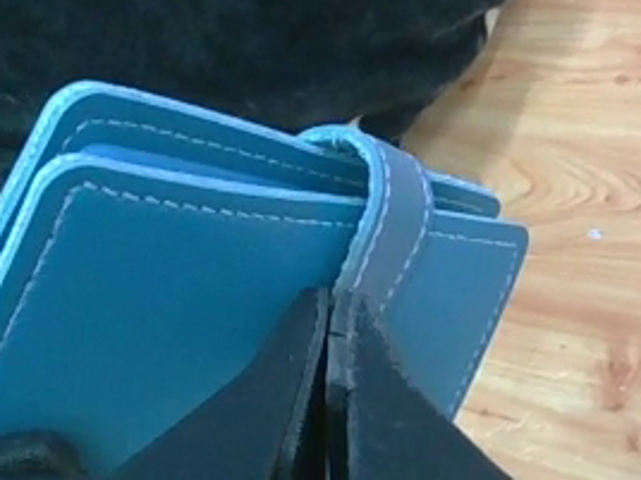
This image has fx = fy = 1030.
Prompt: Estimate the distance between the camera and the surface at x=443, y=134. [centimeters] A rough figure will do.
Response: About 60 cm.

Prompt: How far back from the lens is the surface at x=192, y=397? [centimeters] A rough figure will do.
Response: About 14 cm.

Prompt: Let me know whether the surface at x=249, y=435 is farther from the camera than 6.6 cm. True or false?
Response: True.

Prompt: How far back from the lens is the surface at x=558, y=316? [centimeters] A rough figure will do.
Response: About 51 cm.

